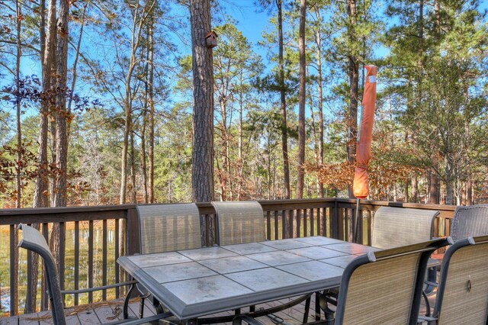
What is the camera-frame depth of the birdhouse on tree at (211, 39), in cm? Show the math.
Edges: (211, 30), (211, 48)
Physical size across the line of sight ≈ 24.6 cm
Size in pixels = 48 - 30 = 18 px
Focal length ≈ 340 px
Depth = focal length × physical size / size in pixels = 340 × 24.6 / 18 = 464.7 cm
